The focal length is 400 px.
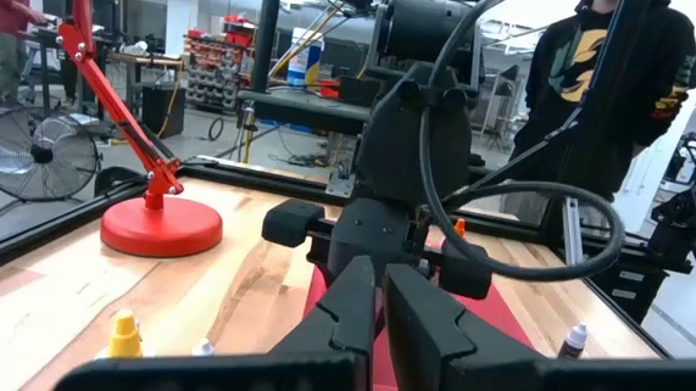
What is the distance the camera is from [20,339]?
1.001 ft

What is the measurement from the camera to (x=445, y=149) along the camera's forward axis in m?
0.225

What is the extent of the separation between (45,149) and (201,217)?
80.41 inches

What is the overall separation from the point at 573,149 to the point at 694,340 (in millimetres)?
2490

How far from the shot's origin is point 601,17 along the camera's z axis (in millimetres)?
1151

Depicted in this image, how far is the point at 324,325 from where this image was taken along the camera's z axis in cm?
6.6

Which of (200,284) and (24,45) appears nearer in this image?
(200,284)

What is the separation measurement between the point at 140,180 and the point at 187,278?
0.297m

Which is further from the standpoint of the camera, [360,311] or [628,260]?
[628,260]

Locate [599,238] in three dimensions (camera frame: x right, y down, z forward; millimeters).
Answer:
(501, 85, 780)

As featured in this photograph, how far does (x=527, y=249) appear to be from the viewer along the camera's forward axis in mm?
729

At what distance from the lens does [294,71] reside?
1.468 meters

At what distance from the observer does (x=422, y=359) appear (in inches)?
2.72

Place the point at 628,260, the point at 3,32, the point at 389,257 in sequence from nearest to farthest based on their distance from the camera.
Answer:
1. the point at 389,257
2. the point at 628,260
3. the point at 3,32

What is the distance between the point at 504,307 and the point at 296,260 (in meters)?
0.255

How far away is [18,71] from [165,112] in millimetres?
1262

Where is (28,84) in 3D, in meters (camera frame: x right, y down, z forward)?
(-2.783, -0.966, 3.423)

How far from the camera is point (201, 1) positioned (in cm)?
459.7

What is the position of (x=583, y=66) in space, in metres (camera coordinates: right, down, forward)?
(0.696, -0.382, 1.171)

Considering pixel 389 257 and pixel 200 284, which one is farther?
pixel 200 284

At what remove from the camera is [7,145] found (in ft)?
6.462

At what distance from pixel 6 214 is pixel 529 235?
2.500 metres

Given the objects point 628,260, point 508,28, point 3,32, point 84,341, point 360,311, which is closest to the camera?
point 360,311
